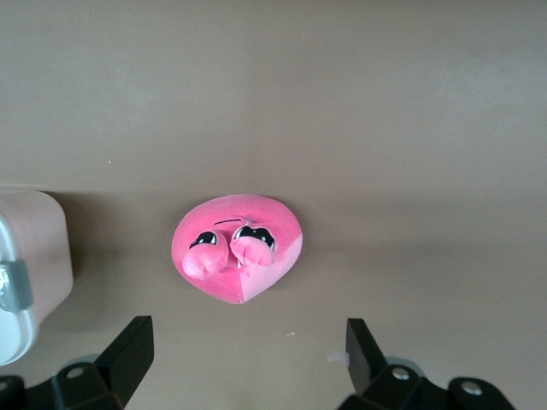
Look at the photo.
The camera sees the spot at pixel (412, 162) at a depth of 526 mm.
From the camera's viewpoint, the farther of the spot at pixel (90, 383) and the spot at pixel (160, 388) is the spot at pixel (160, 388).
The spot at pixel (412, 54) sits 493 mm from the camera.
A straight line from the spot at pixel (412, 162) to the spot at pixel (159, 15) would be 445 mm long.
Relative to the camera, the spot at pixel (227, 13) sits at a depth of 482 mm.
The depth gap between the spot at pixel (368, 375) and the farther spot at pixel (159, 15) is 369 mm.
Between the spot at pixel (227, 13) and the spot at pixel (412, 54), the distance is 281 mm.
